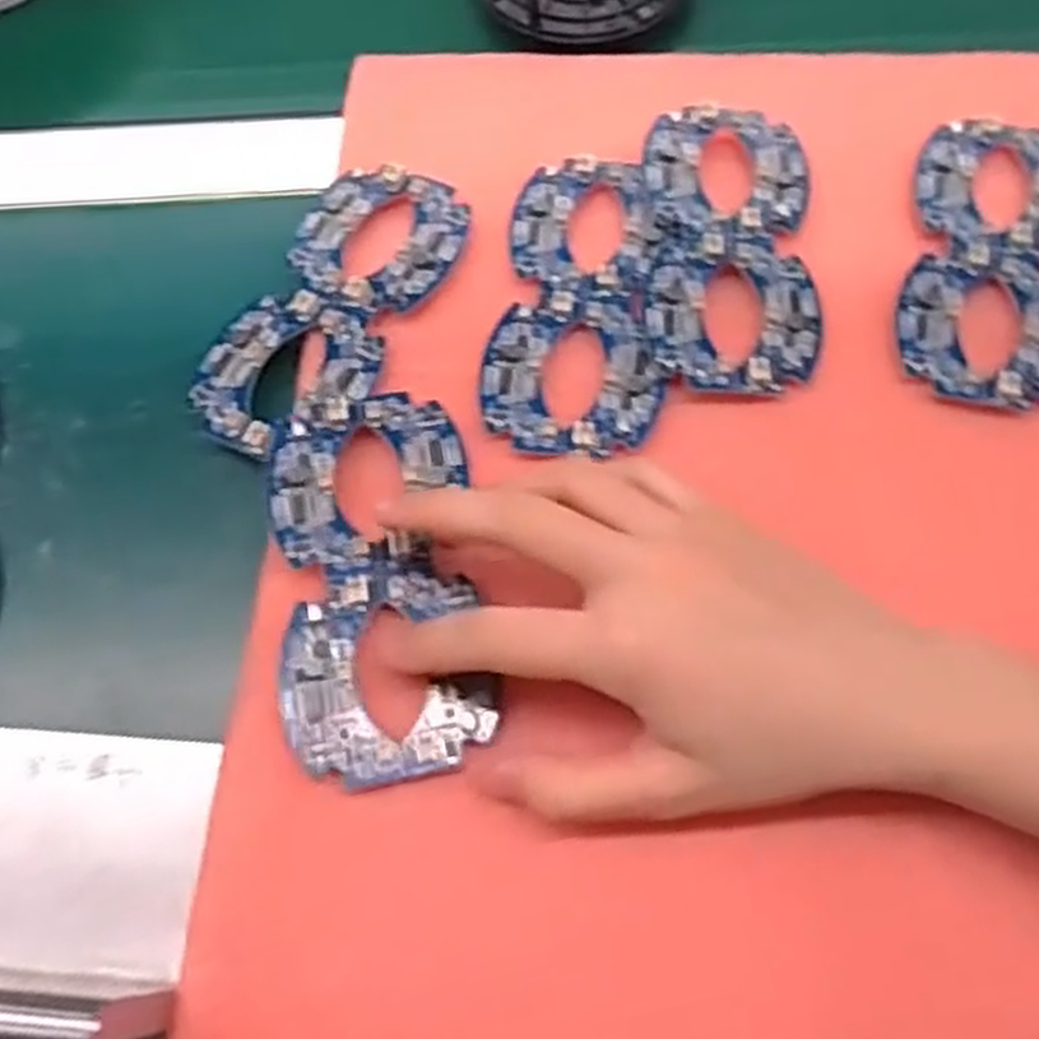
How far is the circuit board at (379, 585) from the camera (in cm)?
32.8
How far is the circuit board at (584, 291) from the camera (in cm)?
37.8
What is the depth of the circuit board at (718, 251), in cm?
38.7
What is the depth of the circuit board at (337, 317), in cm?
37.8
